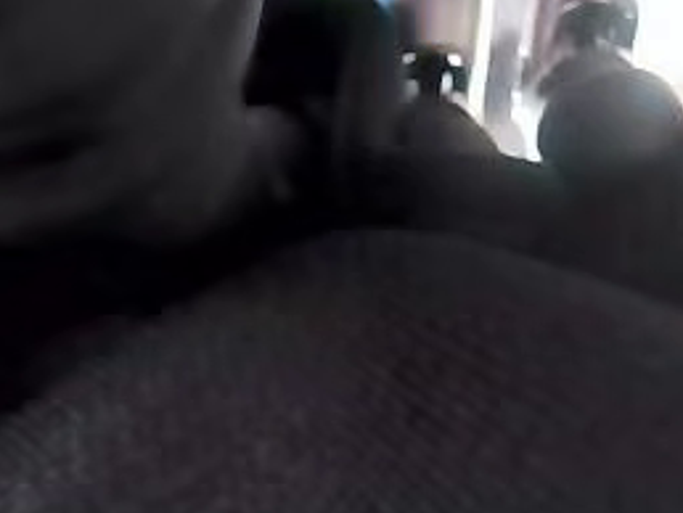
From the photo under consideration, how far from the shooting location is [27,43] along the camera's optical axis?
0.053 meters

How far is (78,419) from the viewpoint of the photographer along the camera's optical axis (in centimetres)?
5.7

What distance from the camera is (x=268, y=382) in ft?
0.195

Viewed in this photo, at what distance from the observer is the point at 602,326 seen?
62 mm

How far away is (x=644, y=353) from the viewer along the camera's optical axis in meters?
0.060

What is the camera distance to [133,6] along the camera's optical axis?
56 millimetres

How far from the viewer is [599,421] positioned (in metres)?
0.055

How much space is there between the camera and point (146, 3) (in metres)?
0.056

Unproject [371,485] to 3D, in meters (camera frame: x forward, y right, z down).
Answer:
(0.053, 0.002, 0.015)

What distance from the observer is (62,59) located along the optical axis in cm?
5.5

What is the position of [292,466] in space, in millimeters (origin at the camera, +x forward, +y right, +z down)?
(54, -3, 14)
